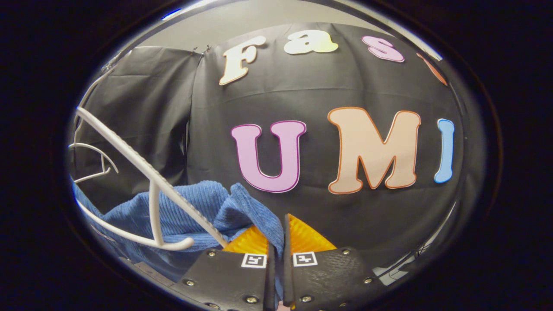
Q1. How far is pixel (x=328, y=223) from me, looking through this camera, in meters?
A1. roughly 0.439 meters

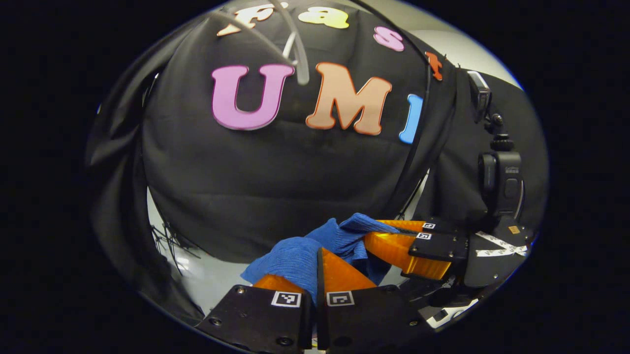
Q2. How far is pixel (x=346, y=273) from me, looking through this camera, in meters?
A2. roughly 0.097 meters

